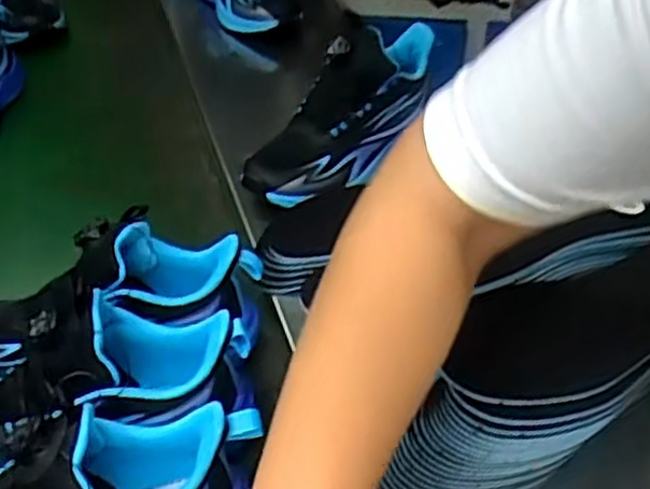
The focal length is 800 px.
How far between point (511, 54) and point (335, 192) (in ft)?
1.442

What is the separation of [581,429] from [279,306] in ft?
0.999

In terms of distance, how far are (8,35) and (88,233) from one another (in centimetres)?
53.5

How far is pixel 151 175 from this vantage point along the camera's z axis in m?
0.807

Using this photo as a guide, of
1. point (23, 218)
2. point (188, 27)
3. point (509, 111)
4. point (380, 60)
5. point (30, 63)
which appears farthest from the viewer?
point (188, 27)

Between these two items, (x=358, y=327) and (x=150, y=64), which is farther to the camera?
(x=150, y=64)

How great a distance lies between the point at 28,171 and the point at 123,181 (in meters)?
0.116

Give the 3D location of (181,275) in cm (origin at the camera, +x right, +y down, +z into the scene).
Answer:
(-11.3, 2.4, 63.0)

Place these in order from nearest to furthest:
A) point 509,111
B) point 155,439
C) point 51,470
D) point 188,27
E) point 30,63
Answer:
1. point 509,111
2. point 51,470
3. point 155,439
4. point 30,63
5. point 188,27

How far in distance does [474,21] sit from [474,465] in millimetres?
1161

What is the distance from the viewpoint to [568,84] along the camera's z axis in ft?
0.915

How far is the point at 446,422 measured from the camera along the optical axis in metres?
0.452

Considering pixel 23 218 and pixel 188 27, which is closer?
pixel 23 218

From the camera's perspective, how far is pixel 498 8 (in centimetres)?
148.3

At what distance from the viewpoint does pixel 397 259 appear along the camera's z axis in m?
0.332

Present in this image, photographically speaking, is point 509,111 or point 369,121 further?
point 369,121

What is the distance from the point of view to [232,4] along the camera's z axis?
1012 mm

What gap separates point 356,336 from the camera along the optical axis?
334 mm

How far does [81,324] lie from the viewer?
1.667 ft

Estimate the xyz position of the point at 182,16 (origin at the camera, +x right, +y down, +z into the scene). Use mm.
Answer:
(-242, -386, 1346)

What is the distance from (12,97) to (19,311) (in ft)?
1.294

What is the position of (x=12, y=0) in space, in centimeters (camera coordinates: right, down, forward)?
(-39.3, -30.6, 99.8)

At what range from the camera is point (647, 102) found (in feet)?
0.869
